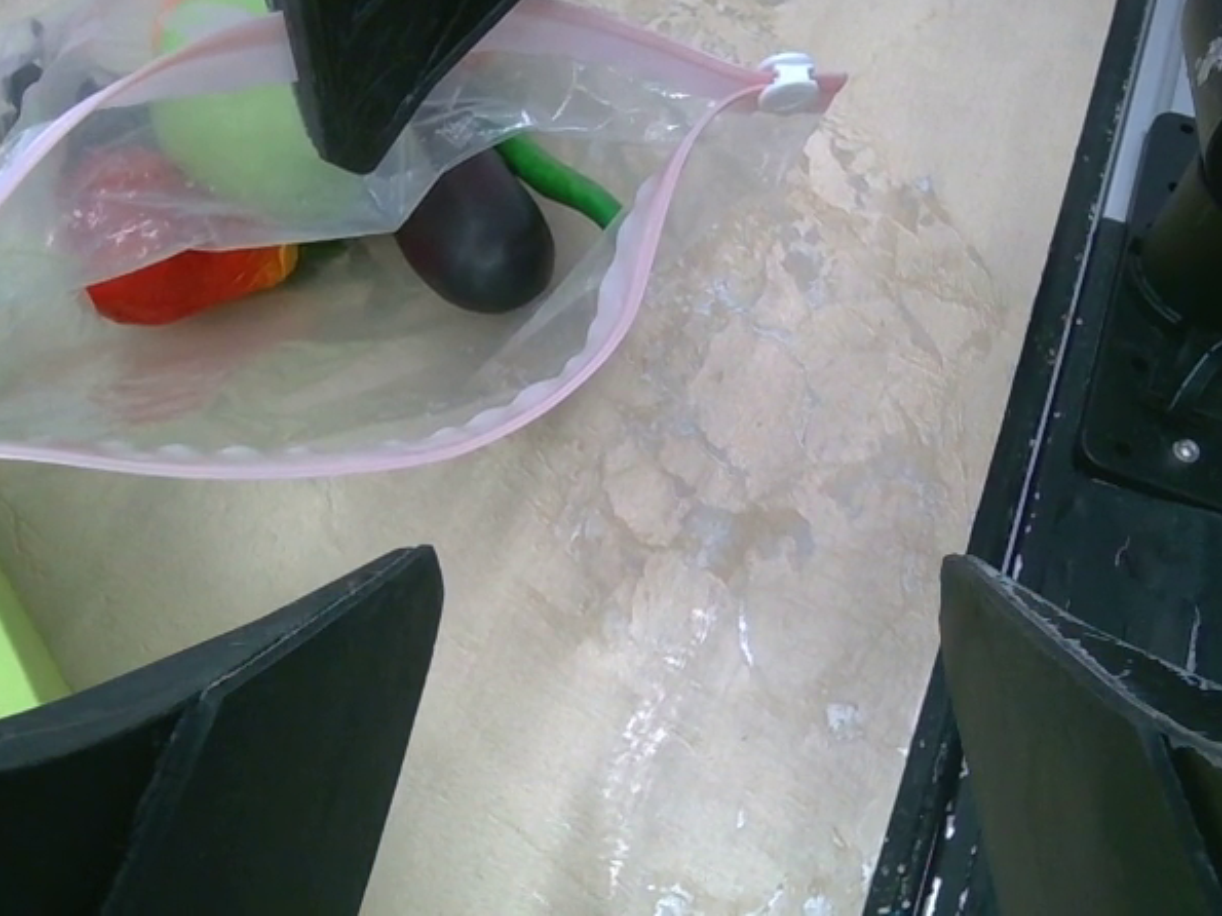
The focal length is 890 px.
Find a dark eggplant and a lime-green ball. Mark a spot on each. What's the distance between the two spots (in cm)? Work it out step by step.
Dark eggplant: pixel (473, 237), depth ≈ 30.4 cm
Lime-green ball: pixel (231, 136), depth ≈ 19.0 cm
Gap in the image plane ≈ 2.0 cm
Depth gap = 30.4 − 19.0 = 11.4 cm
Distance = √(gap in the image plane² + depth gap²) = √(2.0² + 11.4²) = 11.6 cm
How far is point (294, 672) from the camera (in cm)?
9.8
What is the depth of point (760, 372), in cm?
34.8
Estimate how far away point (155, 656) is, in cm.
28.7
